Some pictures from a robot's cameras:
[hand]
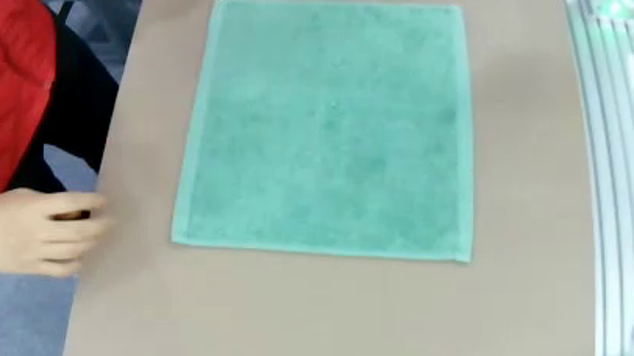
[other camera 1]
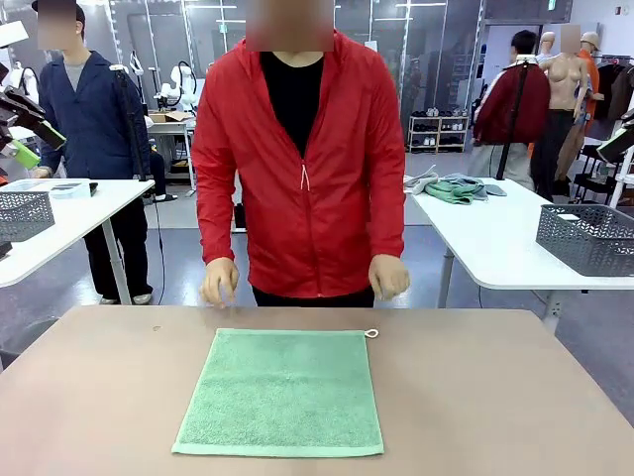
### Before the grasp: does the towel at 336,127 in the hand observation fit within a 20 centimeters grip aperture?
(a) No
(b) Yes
a

